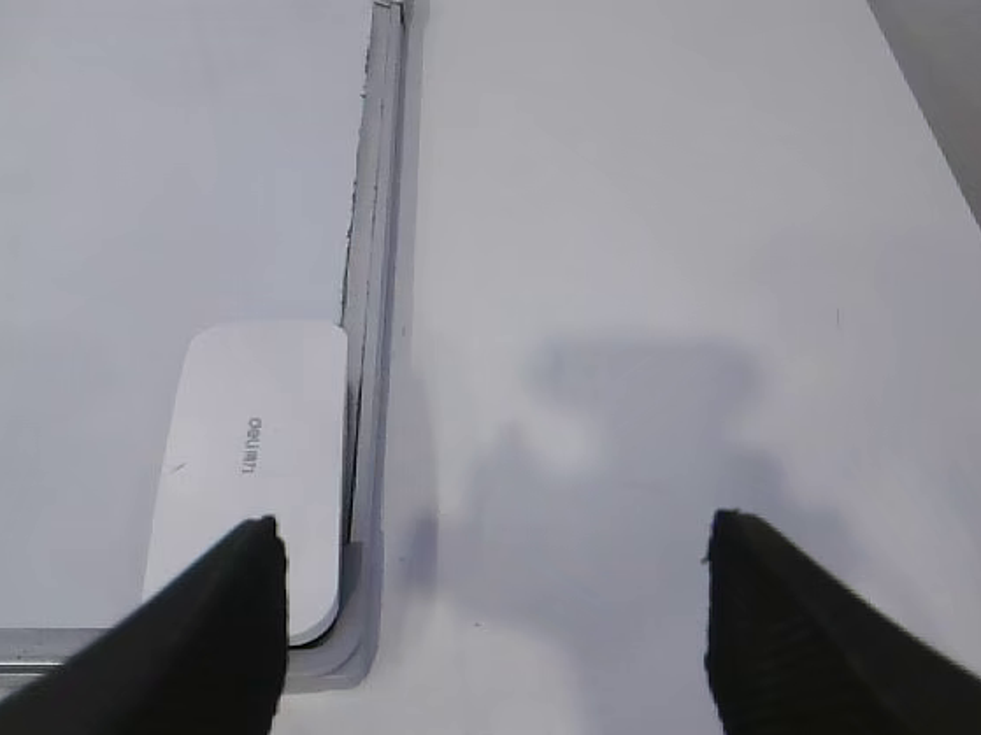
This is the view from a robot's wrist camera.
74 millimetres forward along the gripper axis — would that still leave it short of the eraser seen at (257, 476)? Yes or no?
Yes

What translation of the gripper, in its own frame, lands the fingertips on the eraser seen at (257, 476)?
Left: 80 millimetres, down: 77 millimetres, forward: 161 millimetres

